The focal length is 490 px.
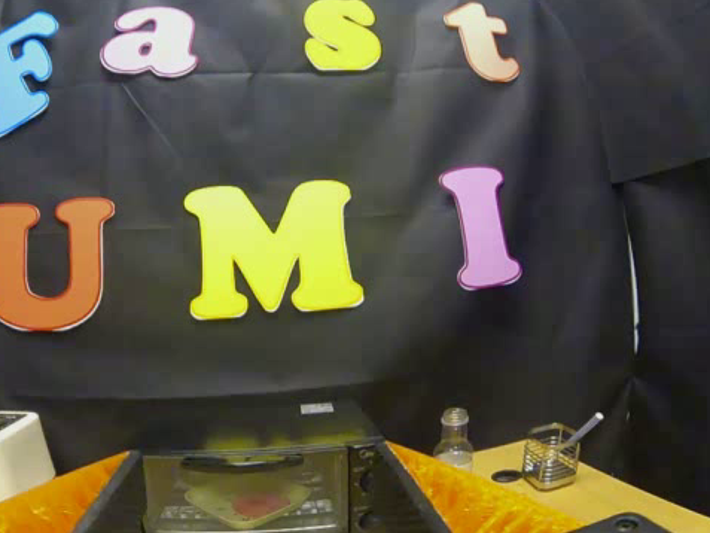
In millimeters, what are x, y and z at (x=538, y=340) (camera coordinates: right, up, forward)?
(406, -181, 980)

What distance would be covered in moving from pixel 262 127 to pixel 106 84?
1.226 feet

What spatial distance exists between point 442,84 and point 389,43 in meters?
0.182

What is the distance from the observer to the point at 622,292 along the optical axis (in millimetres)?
1029

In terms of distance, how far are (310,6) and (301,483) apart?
1159mm

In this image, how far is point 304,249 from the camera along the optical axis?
0.927 m

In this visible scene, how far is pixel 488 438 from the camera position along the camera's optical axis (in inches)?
36.79

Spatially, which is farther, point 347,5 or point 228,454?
point 347,5

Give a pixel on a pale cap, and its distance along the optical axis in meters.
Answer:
[454,417], 0.618 meters

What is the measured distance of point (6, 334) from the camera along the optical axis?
732 millimetres

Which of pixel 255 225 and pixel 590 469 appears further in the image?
pixel 255 225

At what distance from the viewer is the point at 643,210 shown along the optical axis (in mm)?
1007

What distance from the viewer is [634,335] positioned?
1023mm

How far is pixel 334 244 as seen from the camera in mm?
941

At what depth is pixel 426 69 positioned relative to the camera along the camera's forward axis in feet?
3.479

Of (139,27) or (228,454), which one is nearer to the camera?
(228,454)

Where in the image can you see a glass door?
(255,492)

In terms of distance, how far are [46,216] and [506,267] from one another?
37.88 inches

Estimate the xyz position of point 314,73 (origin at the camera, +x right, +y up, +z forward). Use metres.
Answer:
(-0.077, 0.502, 1.012)
